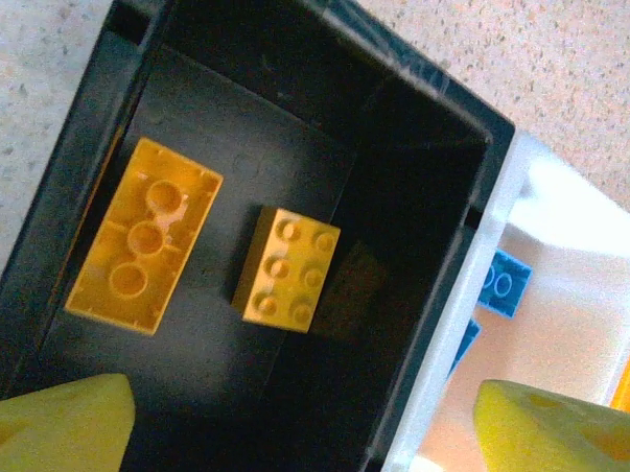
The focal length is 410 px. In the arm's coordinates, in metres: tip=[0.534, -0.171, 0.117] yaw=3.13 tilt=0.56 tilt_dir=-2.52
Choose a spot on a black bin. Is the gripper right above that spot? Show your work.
Black bin: pixel (453, 104)
Spot straight below the gripper: (204, 298)
Error right in the image ~ 0.062 m
Error up in the image ~ 0.073 m
Image right, in the arm's axes = (cos(yaw), sin(yaw)) = (cos(3.13), sin(3.13)) = (-1.000, 0.012)
Image up, in the arm's axes = (-sin(yaw), cos(yaw)) = (-0.012, -1.000)
Move = error right * image right + error up * image up = 0.062 * (-1.000, 0.012) + 0.073 * (-0.012, -1.000) = (-0.063, -0.072) m
Goal = tip + move = (0.534, -0.171) + (-0.063, -0.072) = (0.471, -0.243) m
Distance to move = sqrt((-0.063)**2 + (-0.072)**2) = 0.096 m
Lined up (within 0.02 m)? 0.096 >= 0.02, so no
